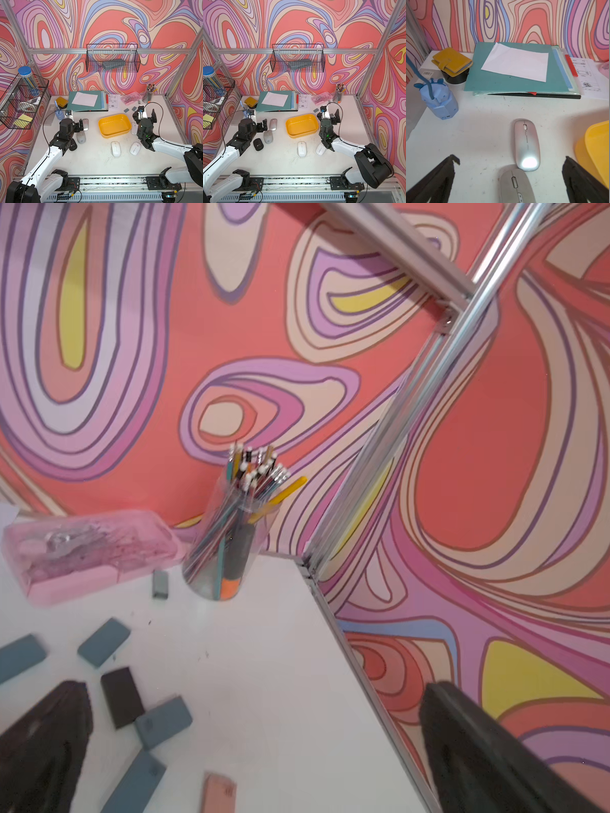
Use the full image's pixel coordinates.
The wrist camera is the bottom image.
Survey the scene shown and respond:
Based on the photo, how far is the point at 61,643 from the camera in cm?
29.7

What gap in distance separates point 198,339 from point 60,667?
0.372 metres

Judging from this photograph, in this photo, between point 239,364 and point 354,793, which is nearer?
point 354,793

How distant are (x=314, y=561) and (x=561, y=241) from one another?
1.801 ft

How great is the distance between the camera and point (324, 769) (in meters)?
0.350

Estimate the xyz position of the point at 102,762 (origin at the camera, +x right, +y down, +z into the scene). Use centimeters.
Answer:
(-15.8, 18.4, 24.8)

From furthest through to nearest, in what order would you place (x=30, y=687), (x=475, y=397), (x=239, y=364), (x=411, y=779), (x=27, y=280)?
(x=475, y=397) > (x=239, y=364) > (x=411, y=779) > (x=27, y=280) > (x=30, y=687)

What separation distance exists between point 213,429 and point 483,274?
43.3 cm

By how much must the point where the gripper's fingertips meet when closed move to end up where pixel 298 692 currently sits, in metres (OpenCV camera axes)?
(0.001, 0.152, 0.311)

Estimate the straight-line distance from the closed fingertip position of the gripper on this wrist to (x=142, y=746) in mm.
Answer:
254

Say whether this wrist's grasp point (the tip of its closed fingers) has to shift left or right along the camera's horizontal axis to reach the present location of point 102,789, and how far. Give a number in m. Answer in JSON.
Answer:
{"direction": "left", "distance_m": 0.138}

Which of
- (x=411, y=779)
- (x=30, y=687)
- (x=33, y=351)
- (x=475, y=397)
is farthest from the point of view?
(x=475, y=397)

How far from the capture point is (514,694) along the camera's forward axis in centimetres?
41.6

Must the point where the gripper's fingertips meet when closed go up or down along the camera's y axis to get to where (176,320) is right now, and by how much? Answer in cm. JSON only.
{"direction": "up", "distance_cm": 26.5}

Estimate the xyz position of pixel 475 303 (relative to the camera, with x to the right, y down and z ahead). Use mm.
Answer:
(239, -273, 523)

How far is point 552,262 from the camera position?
459mm

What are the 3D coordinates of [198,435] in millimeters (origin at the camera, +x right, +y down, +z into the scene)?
(-158, -100, 483)

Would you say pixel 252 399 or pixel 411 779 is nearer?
pixel 411 779

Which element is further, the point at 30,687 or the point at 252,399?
the point at 252,399

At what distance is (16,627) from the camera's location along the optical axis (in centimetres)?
28.4

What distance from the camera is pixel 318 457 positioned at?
1.965 ft

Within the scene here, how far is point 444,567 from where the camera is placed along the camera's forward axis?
511mm

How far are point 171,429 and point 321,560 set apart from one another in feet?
1.256

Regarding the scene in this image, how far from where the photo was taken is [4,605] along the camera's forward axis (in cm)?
29.4

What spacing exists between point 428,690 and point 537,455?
429 millimetres

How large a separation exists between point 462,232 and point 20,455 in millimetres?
646

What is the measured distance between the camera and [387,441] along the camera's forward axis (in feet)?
2.000
